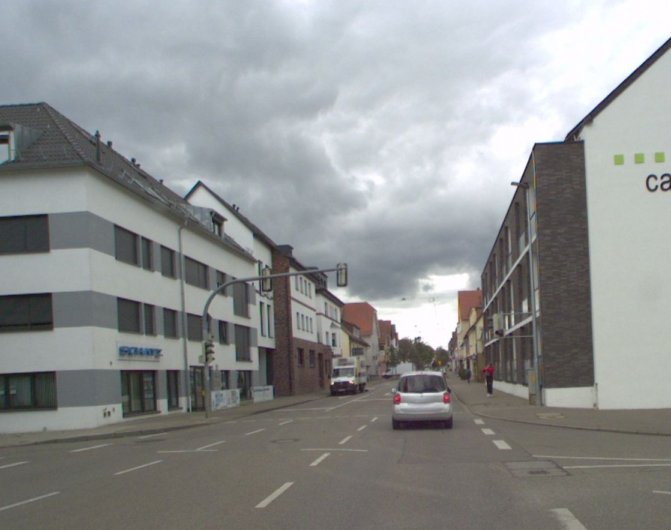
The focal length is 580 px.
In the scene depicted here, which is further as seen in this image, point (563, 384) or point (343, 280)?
point (343, 280)

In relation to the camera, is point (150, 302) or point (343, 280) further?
point (150, 302)

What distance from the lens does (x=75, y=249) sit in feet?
73.3

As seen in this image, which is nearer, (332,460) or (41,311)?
(332,460)

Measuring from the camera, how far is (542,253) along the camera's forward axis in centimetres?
2054

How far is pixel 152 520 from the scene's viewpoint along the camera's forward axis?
6233 millimetres

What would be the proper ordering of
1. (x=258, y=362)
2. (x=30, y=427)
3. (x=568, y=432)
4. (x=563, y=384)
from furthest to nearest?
(x=258, y=362)
(x=30, y=427)
(x=563, y=384)
(x=568, y=432)

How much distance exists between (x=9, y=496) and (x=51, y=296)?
14782 millimetres

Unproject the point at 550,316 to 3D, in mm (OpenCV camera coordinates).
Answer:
(7792, 1733, 20093)

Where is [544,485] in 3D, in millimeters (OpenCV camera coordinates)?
(2705, 2766, 6862)

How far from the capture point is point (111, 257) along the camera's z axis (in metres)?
23.7

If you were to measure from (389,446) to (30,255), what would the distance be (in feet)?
54.2

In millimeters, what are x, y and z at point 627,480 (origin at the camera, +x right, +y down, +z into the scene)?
(3837, 2736, 6836)

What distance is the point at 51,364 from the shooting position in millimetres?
21838

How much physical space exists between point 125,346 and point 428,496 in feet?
63.6

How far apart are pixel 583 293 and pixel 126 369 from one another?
1750cm

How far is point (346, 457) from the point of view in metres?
10.2

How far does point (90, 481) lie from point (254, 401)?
2534 cm

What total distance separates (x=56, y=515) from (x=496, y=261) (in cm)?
3535

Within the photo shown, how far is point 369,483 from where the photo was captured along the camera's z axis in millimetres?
7580

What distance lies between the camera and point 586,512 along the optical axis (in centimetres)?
540

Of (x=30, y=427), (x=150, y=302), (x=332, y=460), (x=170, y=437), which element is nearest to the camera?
(x=332, y=460)

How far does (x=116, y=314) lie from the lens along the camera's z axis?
23.5 metres
